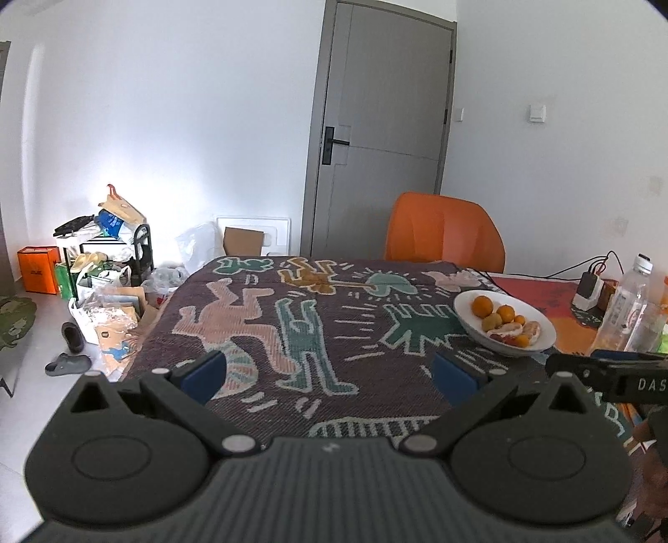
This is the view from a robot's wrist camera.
[INFO] spatial distance the grey door located at (x=384, y=125) to the orange chair located at (x=444, y=233) (meters): 1.04
[INFO] farther item, the orange chair located at (x=444, y=233) vs the white plate located at (x=538, y=338): orange chair
[INFO] the white plate located at (x=538, y=338) ↔ the spot at (x=541, y=249) distance (meters): 0.83
[INFO] the grey door located at (x=384, y=125) camera distance (meters): 1.74
[INFO] the spot at (x=327, y=31) camera range (meters): 1.43
[INFO] the spot at (x=285, y=110) distance to camera (meters): 1.63
